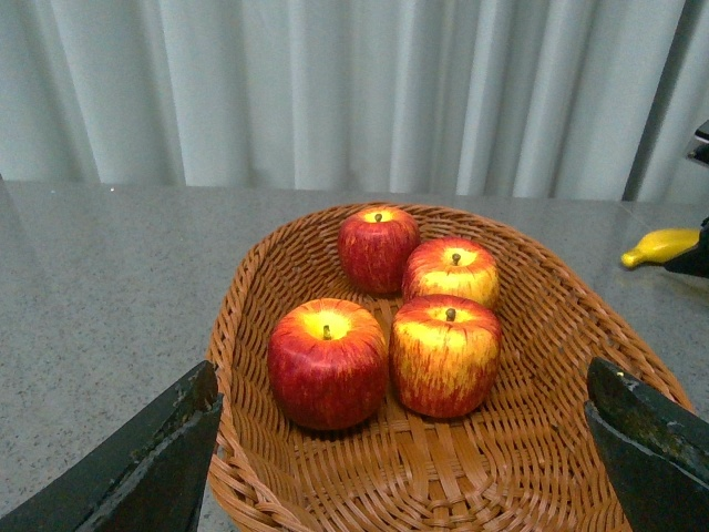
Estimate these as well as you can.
From which side should air be blown at the bright yellow banana to move it away from the photo's middle, left or right? Answer: left
To pan the camera from the bright yellow banana toward the red-and-yellow apple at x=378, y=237, which way should it not turn, left or right? Answer: right
